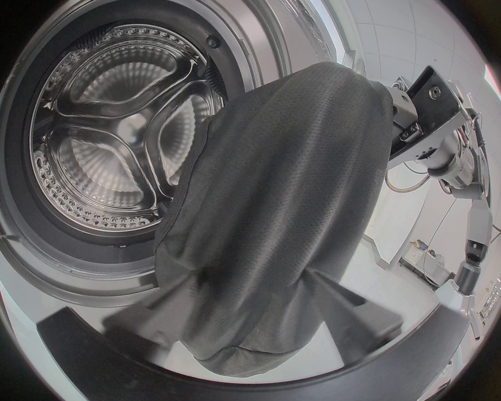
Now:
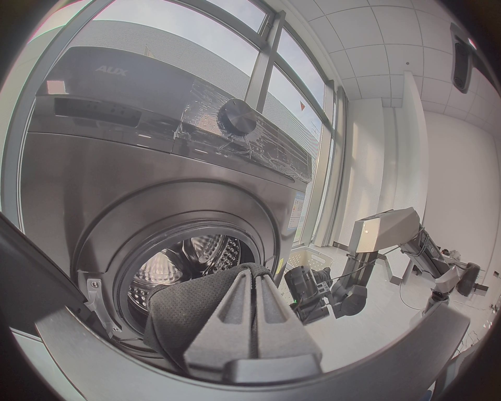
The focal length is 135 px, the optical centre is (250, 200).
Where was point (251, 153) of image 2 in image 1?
out of view
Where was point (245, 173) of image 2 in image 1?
out of view
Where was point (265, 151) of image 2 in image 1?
out of view
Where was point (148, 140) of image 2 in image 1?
out of view
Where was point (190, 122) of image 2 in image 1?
out of view
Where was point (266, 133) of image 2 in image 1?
out of view
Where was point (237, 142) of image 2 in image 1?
out of view
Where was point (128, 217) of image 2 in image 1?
out of view
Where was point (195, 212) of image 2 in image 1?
out of view
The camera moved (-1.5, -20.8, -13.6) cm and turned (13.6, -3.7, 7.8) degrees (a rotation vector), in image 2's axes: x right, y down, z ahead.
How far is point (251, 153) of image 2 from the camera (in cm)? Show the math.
Same point in image 1: out of view, so can't triangulate
Estimated depth ~ 22.5 cm
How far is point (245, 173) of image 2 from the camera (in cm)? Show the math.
Same point in image 1: out of view, so can't triangulate
Estimated depth ~ 23.2 cm
